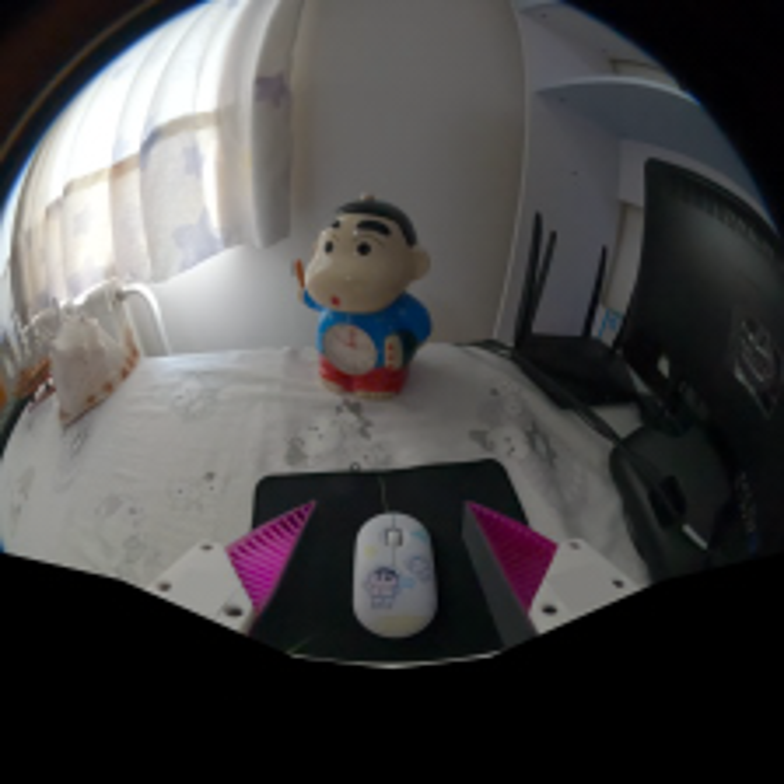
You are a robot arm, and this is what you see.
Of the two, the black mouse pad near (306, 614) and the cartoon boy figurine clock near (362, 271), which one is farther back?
The cartoon boy figurine clock
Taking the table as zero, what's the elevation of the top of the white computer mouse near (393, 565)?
Roughly 2.6 cm
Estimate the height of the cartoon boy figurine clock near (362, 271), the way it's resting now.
Roughly 21.3 cm
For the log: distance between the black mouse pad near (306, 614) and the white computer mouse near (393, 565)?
Roughly 8.0 cm
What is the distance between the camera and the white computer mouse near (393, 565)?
Roughly 19.8 cm
